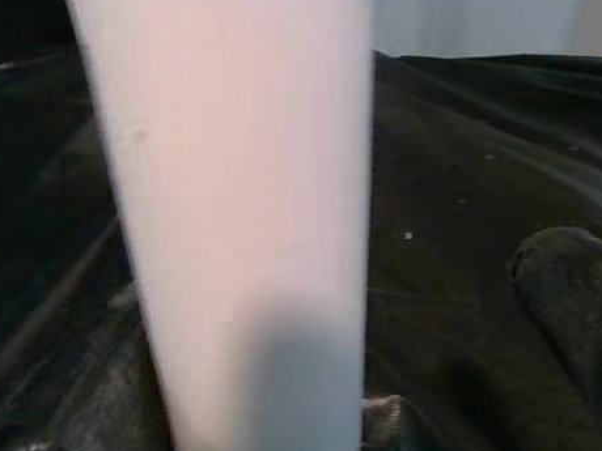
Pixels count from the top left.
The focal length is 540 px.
Operator: Find the distance between pixel <335, 413> and the camera.
Robot: 2.8 inches
Operator: How far does the camera sit from pixel <250, 438>?
Robot: 2.7 inches
Operator: What's the depth to pixel <314, 348>?
Robot: 2.6 inches
Operator: Which object lies further away from the lens, pixel <325, 323> or pixel <579, 238>?
Robot: pixel <579, 238>
Operator: How far is pixel <138, 371> from where the picture was taken?
Robot: 2.6 inches
